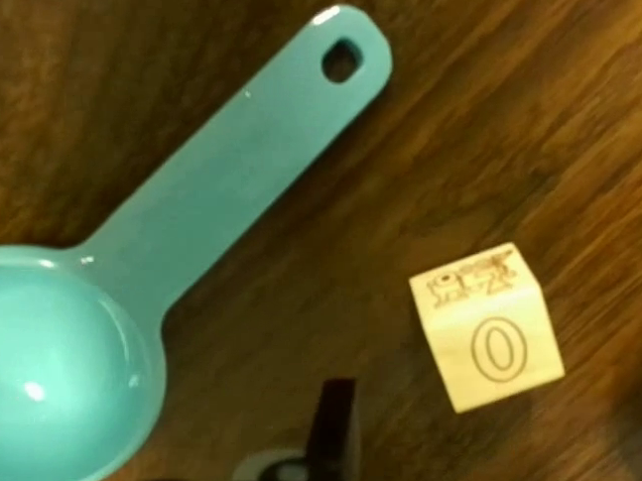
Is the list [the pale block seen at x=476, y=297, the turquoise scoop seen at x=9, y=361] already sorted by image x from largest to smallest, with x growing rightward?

yes

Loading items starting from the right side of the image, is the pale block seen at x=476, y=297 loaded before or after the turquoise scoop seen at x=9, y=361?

before

